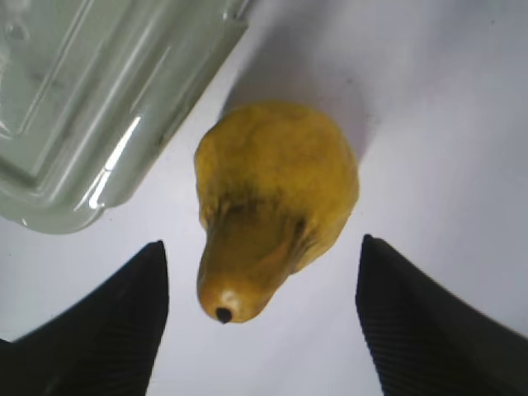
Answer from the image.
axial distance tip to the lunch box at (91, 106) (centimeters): 3.3
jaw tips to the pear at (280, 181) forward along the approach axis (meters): 0.024
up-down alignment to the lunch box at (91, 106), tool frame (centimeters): 4.1 up
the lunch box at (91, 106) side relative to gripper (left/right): left
